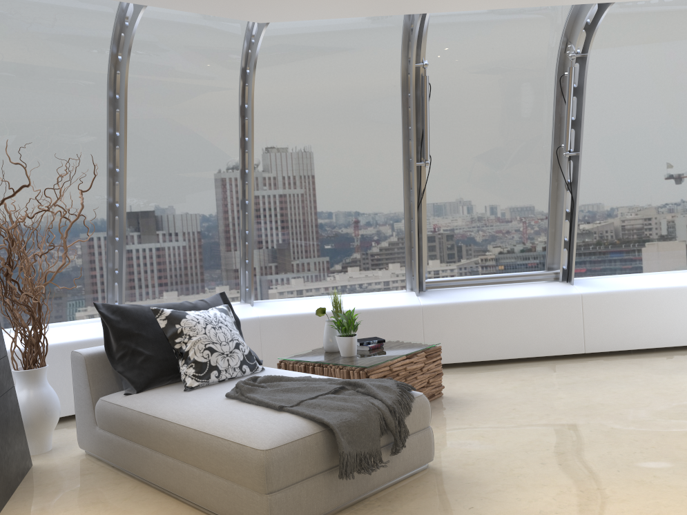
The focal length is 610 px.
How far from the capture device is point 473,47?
557cm

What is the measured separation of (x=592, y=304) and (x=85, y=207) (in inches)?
185

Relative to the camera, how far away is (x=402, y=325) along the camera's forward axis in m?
5.81

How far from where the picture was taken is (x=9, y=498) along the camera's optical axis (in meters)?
3.32

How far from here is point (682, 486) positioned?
2923mm

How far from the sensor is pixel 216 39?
17.0 feet

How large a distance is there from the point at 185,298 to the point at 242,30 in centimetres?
252

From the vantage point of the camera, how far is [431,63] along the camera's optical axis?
5.63m

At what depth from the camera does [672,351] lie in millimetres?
5942

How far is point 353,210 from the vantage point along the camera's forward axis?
19.8 ft

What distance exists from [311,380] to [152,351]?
1065 millimetres

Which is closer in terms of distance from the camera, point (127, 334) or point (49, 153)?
point (127, 334)

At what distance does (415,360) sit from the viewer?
4554 millimetres

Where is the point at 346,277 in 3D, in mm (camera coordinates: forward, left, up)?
(6254, -35, -208)

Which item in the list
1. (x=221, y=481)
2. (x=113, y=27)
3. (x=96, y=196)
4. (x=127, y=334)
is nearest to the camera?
(x=221, y=481)

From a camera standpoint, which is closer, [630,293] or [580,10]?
[580,10]

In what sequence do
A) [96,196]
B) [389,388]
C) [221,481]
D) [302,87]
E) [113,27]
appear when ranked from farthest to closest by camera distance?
1. [302,87]
2. [96,196]
3. [113,27]
4. [389,388]
5. [221,481]

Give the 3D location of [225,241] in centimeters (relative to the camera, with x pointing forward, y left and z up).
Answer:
(596, 115, 16)

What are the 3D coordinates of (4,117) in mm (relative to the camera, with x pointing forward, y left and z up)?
(4630, 2570, 1065)

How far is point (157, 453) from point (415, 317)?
3095mm

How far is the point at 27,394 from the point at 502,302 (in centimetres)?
406

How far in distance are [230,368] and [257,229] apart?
7.97 ft

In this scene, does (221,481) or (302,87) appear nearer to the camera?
(221,481)
